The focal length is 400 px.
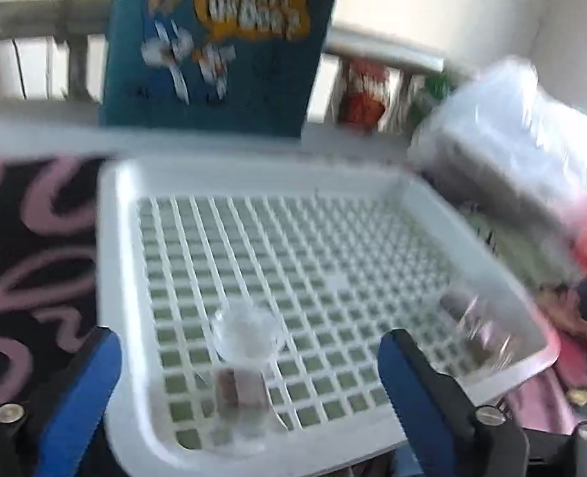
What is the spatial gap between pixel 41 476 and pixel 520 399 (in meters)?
0.308

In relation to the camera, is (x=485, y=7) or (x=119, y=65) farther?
(x=485, y=7)

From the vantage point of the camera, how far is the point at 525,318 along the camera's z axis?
285mm

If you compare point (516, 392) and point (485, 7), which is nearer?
point (516, 392)

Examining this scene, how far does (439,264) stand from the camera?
340 millimetres

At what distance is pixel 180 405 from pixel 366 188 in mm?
283

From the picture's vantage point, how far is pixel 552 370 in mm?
281

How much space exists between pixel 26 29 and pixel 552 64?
104.74 inches

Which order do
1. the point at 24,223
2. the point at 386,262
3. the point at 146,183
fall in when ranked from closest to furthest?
the point at 24,223
the point at 146,183
the point at 386,262

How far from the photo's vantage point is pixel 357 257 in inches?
12.32

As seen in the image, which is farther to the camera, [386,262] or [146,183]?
[386,262]

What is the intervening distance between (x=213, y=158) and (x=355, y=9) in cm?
157.9

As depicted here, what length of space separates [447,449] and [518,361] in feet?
0.831

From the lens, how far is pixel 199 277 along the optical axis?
24.7 centimetres

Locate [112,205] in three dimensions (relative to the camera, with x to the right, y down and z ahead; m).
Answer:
(-0.118, -0.021, 0.239)

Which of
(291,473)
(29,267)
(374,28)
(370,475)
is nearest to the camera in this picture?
(291,473)

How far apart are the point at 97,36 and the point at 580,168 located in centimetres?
65.4

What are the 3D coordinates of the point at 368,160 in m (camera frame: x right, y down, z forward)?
(0.100, -0.103, 0.511)

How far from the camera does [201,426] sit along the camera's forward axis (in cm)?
17.0

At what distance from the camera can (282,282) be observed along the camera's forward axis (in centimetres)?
26.8

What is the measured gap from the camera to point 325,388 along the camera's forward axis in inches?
8.20

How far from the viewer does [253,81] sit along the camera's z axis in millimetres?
443

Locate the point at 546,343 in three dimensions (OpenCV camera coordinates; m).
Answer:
(0.201, 0.083, 0.258)
